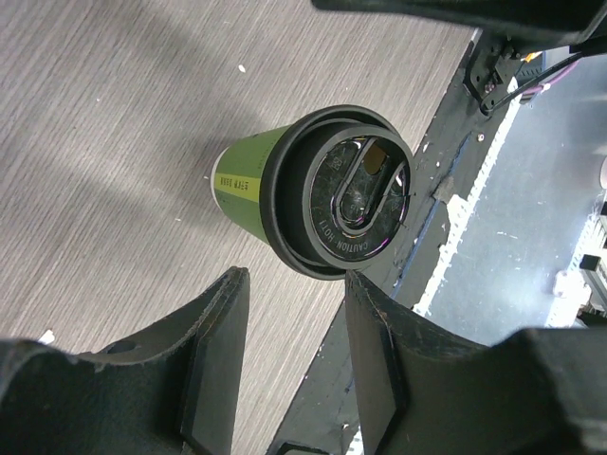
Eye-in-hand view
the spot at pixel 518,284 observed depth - 55.0cm.
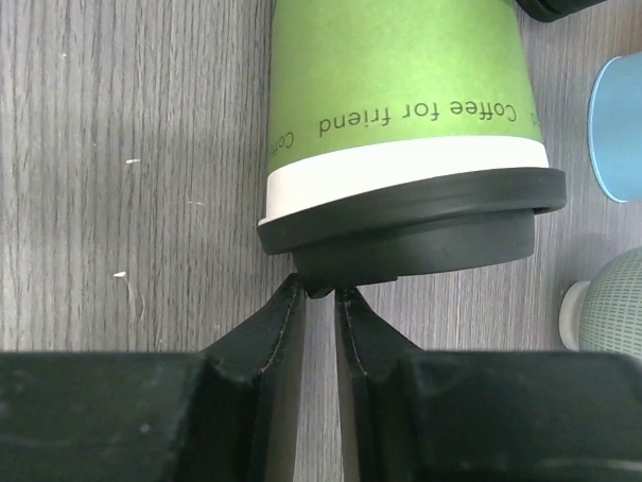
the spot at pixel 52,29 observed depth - 11.4cm.
